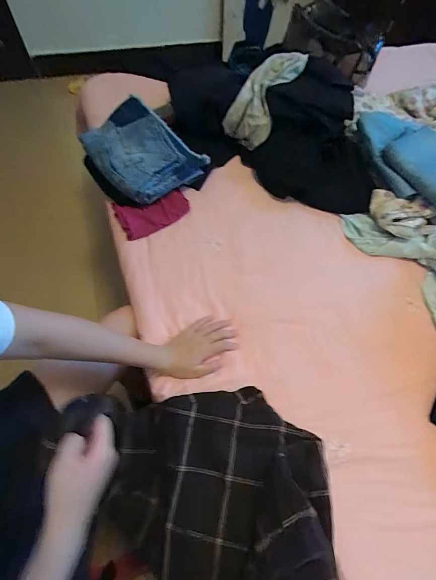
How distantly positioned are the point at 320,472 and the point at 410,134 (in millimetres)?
820

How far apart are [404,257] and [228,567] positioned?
675 millimetres

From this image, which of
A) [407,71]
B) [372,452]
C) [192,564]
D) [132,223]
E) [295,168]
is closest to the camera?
[192,564]

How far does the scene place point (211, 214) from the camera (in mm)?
749

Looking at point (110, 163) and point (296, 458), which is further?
point (110, 163)

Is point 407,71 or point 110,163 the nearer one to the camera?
point 110,163

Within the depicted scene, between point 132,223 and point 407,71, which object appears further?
point 407,71

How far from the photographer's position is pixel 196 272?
67.8 cm

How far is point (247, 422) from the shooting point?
0.493 meters

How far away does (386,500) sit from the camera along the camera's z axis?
0.473 metres

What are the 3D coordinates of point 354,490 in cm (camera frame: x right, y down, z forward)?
(20.8, 30.8, 47.5)

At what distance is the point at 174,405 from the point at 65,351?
0.641ft

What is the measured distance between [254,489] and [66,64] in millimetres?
1715

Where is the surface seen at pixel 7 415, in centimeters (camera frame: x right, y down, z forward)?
(-31.0, 18.5, 45.8)

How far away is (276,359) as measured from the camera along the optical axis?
57.4cm

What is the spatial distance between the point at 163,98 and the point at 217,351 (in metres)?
0.877

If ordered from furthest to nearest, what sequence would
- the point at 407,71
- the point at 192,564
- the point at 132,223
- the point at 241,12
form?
the point at 241,12 > the point at 407,71 > the point at 132,223 > the point at 192,564

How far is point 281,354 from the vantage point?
1.903 ft

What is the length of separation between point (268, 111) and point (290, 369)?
2.117 feet

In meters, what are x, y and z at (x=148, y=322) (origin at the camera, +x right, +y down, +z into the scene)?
(-0.137, 0.064, 0.614)

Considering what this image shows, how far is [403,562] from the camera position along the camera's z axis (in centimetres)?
43.5

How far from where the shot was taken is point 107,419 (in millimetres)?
372

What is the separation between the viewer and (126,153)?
0.718 metres
